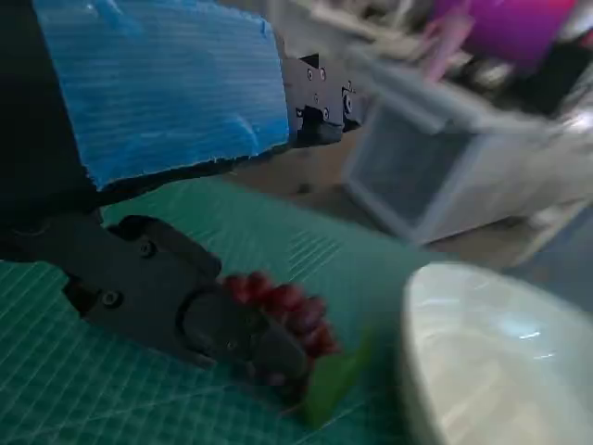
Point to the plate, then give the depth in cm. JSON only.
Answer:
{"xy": [500, 362], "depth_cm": 33.6}

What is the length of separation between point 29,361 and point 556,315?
44.6 cm

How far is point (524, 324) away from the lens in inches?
14.43

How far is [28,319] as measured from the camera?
0.222 meters

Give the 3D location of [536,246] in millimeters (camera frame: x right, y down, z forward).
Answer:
(623, 55, 933)

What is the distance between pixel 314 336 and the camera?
9.18 inches

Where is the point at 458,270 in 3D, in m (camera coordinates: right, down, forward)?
(0.157, 0.044, 0.349)

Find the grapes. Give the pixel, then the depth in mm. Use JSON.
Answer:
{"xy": [283, 307], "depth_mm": 230}

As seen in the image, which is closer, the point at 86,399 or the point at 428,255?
the point at 86,399

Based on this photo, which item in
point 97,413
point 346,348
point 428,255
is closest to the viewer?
point 97,413

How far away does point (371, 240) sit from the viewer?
437 millimetres

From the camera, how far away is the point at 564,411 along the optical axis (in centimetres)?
31.5

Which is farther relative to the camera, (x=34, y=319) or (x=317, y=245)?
(x=317, y=245)

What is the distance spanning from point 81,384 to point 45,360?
0.085 ft

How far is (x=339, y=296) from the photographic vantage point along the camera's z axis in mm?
338

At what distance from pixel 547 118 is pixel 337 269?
1709 mm

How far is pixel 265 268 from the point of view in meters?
0.334

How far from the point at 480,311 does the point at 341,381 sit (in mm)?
209

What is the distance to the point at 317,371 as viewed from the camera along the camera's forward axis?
21.5 cm
